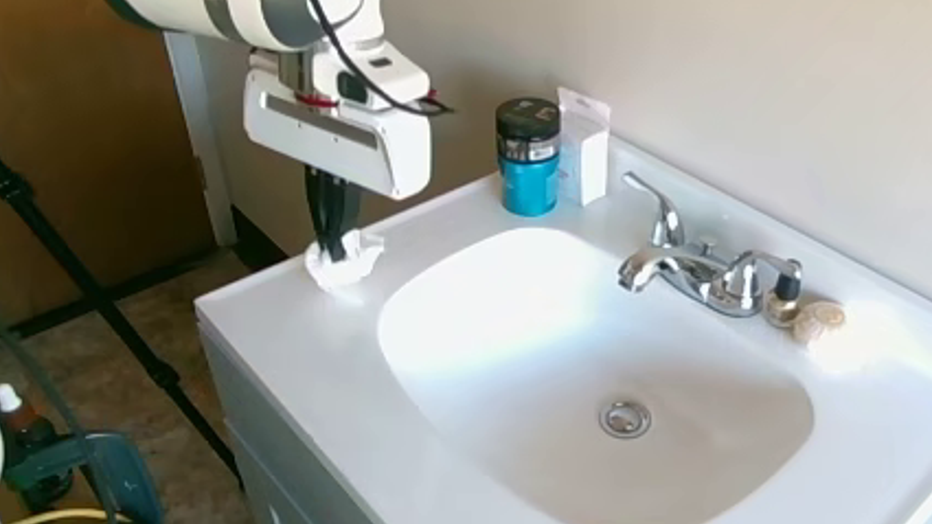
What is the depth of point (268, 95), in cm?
77.2
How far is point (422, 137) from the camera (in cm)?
72.1
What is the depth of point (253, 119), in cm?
79.1
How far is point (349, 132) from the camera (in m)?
0.730
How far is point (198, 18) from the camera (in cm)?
60.4
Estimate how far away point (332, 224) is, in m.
0.790
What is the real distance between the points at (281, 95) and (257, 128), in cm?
5.1
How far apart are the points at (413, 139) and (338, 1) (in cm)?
13.1
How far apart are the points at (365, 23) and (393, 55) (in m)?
0.039
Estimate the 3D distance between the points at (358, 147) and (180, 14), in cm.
17.4
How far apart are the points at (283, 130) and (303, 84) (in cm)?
8.6
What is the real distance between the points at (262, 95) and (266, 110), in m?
0.014
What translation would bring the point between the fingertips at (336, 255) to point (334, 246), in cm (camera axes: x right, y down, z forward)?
0.4, -0.9, -2.0
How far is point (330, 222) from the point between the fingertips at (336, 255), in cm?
4.3
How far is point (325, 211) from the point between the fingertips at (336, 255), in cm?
4.9
